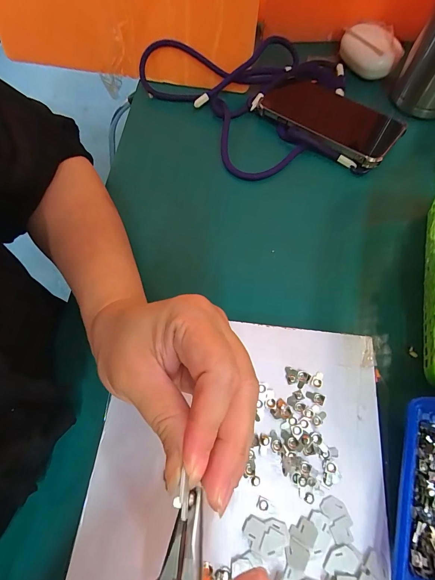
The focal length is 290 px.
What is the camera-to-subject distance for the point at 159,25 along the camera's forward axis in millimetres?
446

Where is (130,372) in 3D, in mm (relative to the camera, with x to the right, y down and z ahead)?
(-44, 42, 147)

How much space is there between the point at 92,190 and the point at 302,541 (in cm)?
31.4

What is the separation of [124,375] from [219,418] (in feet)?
0.180

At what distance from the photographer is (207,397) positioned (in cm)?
12.1

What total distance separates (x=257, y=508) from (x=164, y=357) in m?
0.136

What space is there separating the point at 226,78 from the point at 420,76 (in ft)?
0.756

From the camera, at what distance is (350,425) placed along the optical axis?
220mm

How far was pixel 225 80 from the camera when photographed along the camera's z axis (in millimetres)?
373

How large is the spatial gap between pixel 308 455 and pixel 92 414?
17.5 centimetres

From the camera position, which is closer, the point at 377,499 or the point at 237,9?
the point at 377,499

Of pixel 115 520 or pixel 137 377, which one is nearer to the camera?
pixel 137 377

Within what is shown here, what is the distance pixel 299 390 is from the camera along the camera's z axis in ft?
0.756

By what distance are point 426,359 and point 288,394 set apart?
120 mm

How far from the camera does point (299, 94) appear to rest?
15.22 inches

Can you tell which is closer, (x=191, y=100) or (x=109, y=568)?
(x=109, y=568)

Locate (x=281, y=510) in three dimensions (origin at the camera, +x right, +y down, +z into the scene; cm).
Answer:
(4.4, 15.0, 19.8)

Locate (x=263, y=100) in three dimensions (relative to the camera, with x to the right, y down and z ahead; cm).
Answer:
(5.7, -23.2, 35.8)

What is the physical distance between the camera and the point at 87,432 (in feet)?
0.785

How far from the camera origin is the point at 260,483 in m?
0.206

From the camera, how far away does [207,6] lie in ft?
1.191

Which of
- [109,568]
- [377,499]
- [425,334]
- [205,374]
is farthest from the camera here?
[425,334]

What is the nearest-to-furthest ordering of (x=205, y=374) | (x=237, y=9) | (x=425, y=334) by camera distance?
(x=205, y=374)
(x=425, y=334)
(x=237, y=9)
